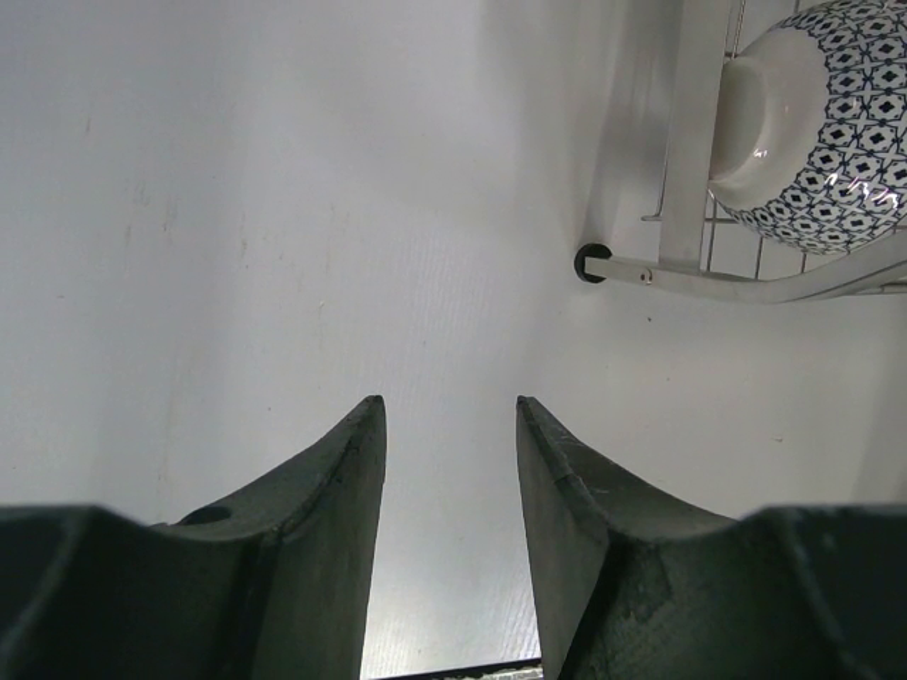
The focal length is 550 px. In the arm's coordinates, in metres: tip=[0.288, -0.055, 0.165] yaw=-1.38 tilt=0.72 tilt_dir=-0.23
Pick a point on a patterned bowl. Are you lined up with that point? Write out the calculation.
Patterned bowl: pixel (811, 131)
Going straight down, the gripper lands at: (352, 315)
Gap right in the image ≈ 0.164 m
Gap up in the image ≈ 0.083 m
Image right, in the arm's axes = (cos(yaw), sin(yaw)) = (cos(-1.38), sin(-1.38)) = (0.190, -0.982)
Image up, in the arm's axes = (-sin(yaw), cos(yaw)) = (0.982, 0.190)
Move = gap right × image right + gap up × image up = 0.164 × (0.190, -0.982) + 0.083 × (0.982, 0.190) = (0.113, -0.145) m
New position = tip + move = (0.288, -0.055) + (0.113, -0.145) = (0.401, -0.200) m
Length of the move = √(0.113² + (-0.145)²) = 0.184 m
Lined up (within 0.02 m)? 0.184 ≥ 0.02, so no
